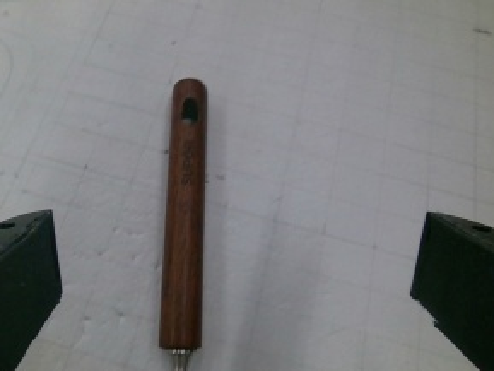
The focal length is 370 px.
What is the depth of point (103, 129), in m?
0.190
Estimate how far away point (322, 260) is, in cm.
17.3
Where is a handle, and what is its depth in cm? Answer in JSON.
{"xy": [182, 294], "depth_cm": 15.2}
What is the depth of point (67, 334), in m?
0.156
